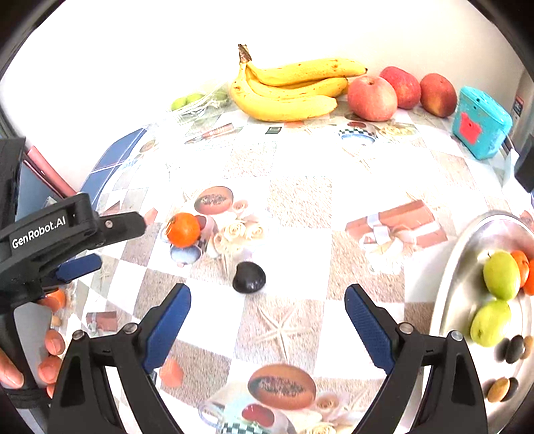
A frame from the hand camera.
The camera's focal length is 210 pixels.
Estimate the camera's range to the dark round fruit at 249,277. About 15.4 cm
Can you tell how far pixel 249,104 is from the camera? About 26.5 cm
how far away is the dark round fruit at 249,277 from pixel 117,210 About 28.4 cm
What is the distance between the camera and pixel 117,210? About 28.6 cm
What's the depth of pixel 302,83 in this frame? About 27.4 cm
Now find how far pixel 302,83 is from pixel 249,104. About 10.0 cm
